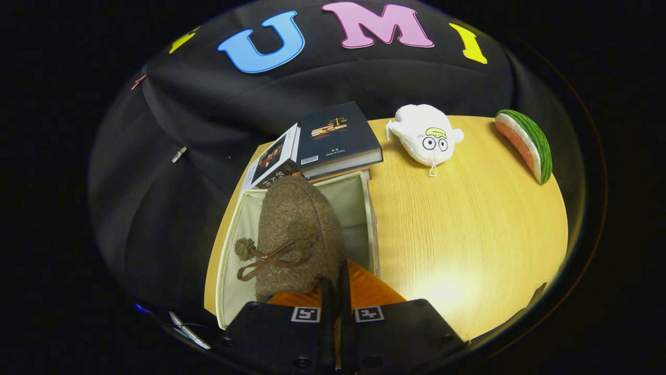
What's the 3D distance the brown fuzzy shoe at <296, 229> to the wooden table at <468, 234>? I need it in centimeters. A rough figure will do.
33
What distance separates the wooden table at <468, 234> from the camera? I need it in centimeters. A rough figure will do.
26
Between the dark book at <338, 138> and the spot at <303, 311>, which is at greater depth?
dark book at <338, 138>
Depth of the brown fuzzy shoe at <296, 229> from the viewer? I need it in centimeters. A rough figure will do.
12
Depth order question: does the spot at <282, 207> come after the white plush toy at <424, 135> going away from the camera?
no
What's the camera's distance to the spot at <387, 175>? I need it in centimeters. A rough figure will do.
41
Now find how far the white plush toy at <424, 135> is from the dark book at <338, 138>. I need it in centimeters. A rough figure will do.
19
